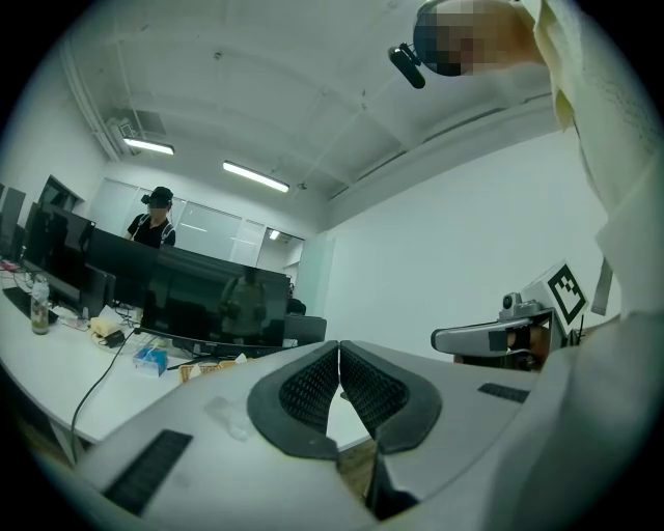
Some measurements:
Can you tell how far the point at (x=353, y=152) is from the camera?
246 centimetres
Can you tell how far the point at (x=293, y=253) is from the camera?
352 centimetres
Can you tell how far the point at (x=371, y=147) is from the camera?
227 centimetres
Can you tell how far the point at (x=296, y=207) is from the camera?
339 centimetres
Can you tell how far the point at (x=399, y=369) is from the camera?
6 centimetres
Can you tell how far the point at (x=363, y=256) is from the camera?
208 centimetres
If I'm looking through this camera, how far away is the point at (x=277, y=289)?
72 centimetres
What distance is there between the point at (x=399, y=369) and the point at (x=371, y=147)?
308 centimetres
